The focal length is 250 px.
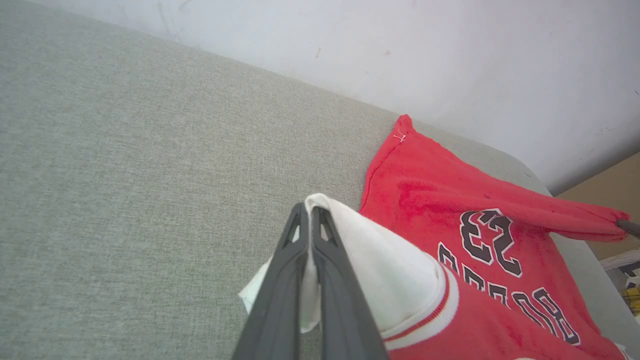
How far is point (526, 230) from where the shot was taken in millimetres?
303

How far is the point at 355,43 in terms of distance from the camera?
0.446m

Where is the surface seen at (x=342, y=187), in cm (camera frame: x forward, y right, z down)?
(23.0, 2.3, 1.4)

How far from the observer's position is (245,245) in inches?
6.36

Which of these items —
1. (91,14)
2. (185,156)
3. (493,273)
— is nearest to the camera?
(185,156)

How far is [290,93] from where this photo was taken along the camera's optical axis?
1.022 feet

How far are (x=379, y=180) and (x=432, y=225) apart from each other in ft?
0.224

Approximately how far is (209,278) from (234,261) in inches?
0.65

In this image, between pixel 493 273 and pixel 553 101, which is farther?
pixel 553 101

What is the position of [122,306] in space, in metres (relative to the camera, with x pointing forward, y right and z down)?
(0.121, -0.099, 0.068)

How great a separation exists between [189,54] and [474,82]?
0.553 m

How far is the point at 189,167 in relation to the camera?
0.182 m

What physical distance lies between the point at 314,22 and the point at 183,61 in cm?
23.9

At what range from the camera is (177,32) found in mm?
412

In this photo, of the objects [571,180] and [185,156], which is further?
[571,180]

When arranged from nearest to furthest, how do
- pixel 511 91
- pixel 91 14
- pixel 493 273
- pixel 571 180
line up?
pixel 493 273 < pixel 91 14 < pixel 511 91 < pixel 571 180

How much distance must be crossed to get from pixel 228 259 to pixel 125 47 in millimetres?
262

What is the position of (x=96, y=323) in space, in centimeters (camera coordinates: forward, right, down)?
(11.4, -10.7, 7.3)

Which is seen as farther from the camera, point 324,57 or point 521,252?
point 324,57

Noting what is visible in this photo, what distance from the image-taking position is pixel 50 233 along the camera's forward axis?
127 millimetres

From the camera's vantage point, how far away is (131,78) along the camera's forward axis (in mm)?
223

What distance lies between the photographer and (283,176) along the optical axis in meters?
0.211

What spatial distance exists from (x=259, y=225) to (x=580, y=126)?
3.039 feet
